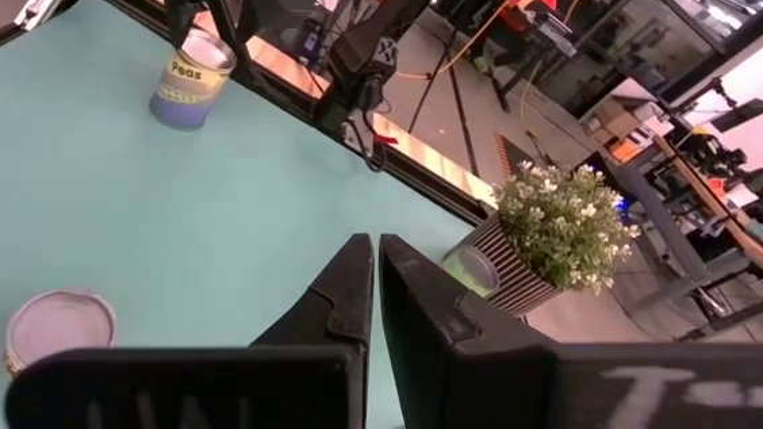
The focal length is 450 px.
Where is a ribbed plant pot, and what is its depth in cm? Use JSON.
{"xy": [526, 291], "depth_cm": 55.8}
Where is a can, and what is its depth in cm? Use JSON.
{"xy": [202, 64], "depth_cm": 47.3}
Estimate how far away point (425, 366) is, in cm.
6.9
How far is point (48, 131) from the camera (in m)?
0.423
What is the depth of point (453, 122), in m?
3.154
